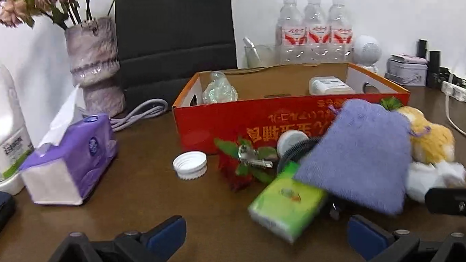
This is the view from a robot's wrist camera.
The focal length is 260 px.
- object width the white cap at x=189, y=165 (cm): 4.0
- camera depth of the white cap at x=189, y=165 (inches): 10.9
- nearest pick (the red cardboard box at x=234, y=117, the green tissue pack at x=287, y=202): green tissue pack
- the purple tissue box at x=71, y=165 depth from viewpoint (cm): 22.2
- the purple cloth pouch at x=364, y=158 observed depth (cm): 22.2
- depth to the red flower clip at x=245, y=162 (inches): 9.8
